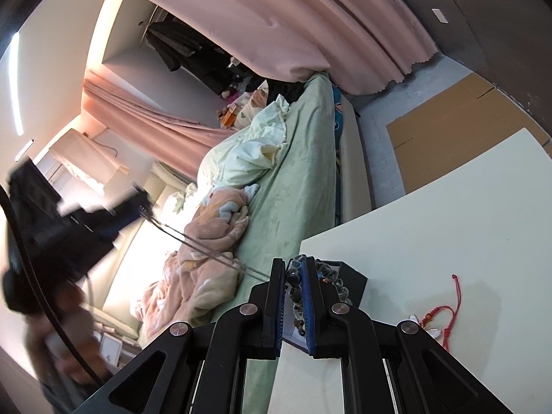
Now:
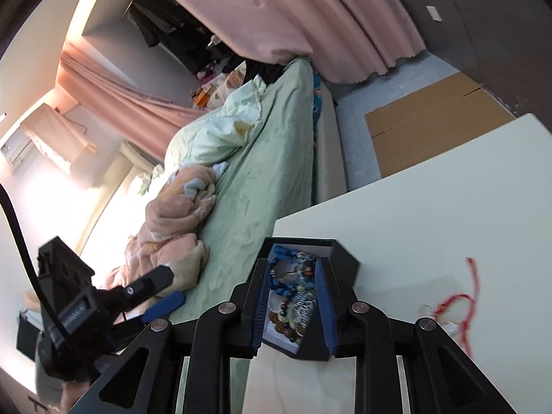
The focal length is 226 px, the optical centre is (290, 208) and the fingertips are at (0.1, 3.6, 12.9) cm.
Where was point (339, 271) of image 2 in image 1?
[348, 287]
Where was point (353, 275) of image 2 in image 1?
[361, 290]
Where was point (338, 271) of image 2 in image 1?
[344, 285]
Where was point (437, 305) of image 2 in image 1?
[425, 315]
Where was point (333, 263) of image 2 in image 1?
[342, 281]
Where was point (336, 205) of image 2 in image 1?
[354, 226]
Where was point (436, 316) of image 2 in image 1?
[423, 323]
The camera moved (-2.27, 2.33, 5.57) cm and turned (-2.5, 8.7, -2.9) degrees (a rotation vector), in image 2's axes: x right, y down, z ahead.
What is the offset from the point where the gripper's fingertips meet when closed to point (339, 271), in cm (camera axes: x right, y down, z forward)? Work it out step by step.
Same point in image 1: (348, 287)
Lens distortion: small
Without the rotation = (348, 287) rotated by (2.5, -8.7, 2.9) degrees = (308, 276)
Parallax in x = 308 - 339 = -31 px
Pixels from centre = 308 - 290 = 18 px
Depth = (focal length * move right - pixels from centre * move ahead) / parallax = (226 * (-2.27) - 18 * 5.57) / (-31) = (-513.02 - 100.26) / (-31) = -613.28 / (-31) = 19.8 cm
Right of the camera ~ 4.5 cm
Down from the camera ~ 5.8 cm
From the fingertips = (right, down, depth) - fingertips = (4.5, 5.8, 19.8) - (0.1, 3.6, 12.9) = (4.4, 2.2, 6.9) cm
Between the fingers? no
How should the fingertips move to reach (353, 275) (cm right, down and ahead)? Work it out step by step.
Same point in image 1: (361, 290)
Lens distortion: too large to triangulate
Depth ~ 22.1 cm
Right of the camera ~ 6.5 cm
Down from the camera ~ 6.9 cm
From the fingertips = (right, down, depth) - fingertips = (6.5, 6.9, 22.1) - (0.1, 3.6, 12.9) = (6.4, 3.3, 9.2) cm
Between the fingers? no
